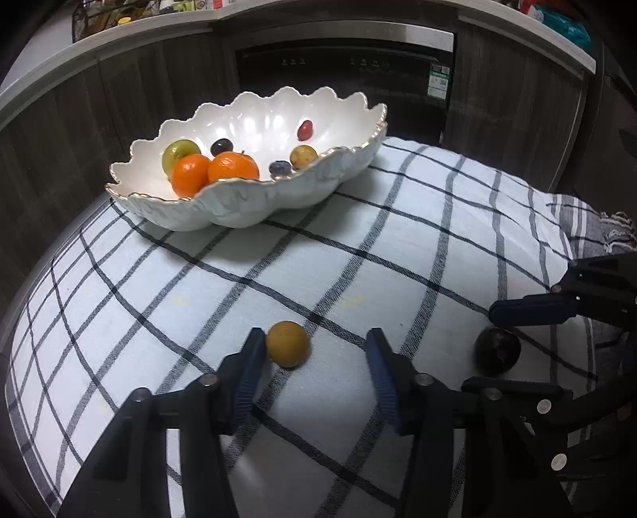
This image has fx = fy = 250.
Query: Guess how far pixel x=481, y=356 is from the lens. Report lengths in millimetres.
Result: Estimated at 102 millimetres.
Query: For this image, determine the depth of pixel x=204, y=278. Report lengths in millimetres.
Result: 160 millimetres.
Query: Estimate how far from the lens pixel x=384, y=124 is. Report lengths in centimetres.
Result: 15.1 centimetres or so.
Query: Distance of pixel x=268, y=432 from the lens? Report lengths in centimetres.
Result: Estimated at 9.9 centimetres.
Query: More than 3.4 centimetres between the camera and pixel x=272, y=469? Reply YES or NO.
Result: YES
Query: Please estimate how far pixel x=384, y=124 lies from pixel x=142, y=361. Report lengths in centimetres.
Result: The distance is about 23.1 centimetres.
